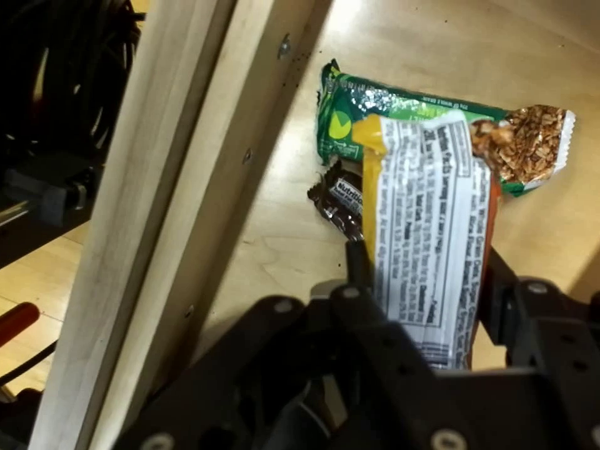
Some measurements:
Can you tell how far the snack bar at [428, 240] is from the camera in cm? Leave out the unit.

13.9

In terms of distance to the camera, which is greater: the point at [587, 140] or the point at [52, 329]?

point at [52, 329]

Next: the point at [182, 158] or the point at [344, 204], which is closer to the camera?

point at [182, 158]

Quick one: the point at [162, 173] or the point at [569, 86], which is farther out from the camera?

point at [569, 86]

how far away is the point at [155, 415] from the camera in this shot
(in cm) Leave out the unit.

8.5

The point at [155, 415] and the snack bar at [428, 240]: distance in cm? Leave out the unit.

9.0

